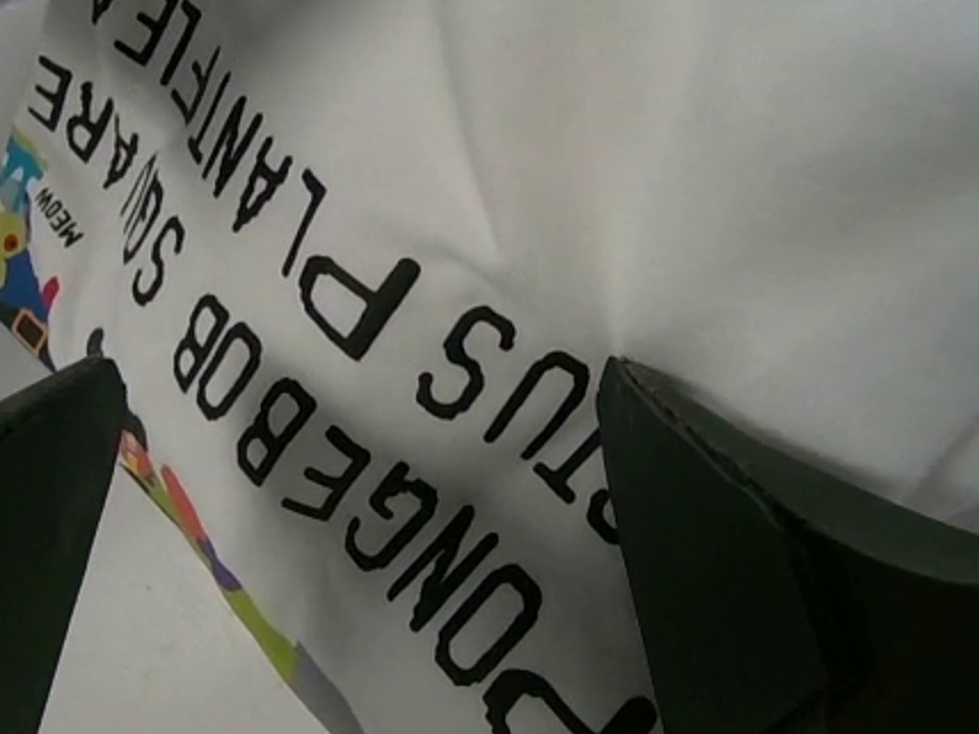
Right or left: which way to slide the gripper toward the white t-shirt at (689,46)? Right.
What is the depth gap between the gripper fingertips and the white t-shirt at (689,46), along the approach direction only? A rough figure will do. 4 centimeters.
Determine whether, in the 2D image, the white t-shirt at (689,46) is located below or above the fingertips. Above.
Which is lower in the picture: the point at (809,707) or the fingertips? The point at (809,707).
